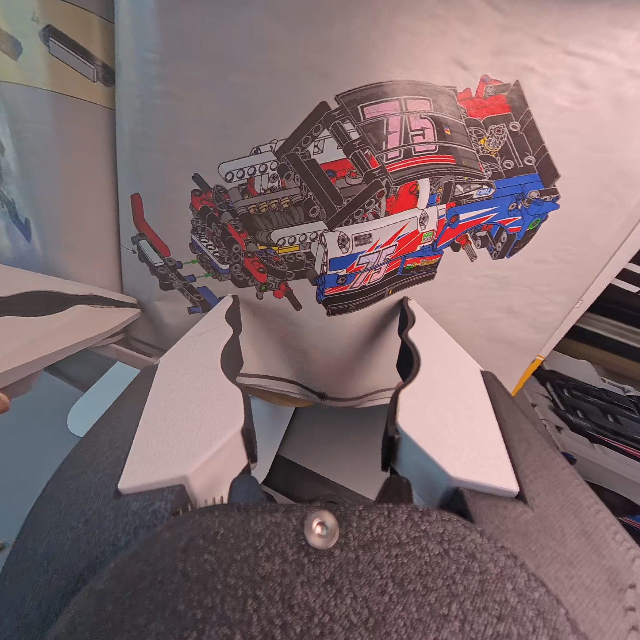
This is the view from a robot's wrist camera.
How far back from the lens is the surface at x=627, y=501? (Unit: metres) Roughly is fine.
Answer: 0.21
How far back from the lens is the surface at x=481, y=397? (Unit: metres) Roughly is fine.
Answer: 0.08
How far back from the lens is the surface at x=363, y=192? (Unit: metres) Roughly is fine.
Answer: 0.12
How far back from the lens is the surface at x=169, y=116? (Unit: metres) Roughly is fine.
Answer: 0.13
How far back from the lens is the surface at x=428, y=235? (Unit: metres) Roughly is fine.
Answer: 0.13
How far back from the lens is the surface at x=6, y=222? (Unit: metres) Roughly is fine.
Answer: 0.16
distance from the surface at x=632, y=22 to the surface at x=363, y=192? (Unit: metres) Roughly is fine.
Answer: 0.10
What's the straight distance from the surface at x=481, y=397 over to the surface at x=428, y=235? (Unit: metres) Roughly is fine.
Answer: 0.08
